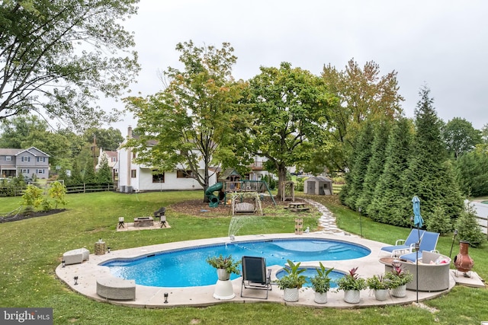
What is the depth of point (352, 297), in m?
5.730
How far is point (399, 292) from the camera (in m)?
6.055
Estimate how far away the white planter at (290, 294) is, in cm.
581.6
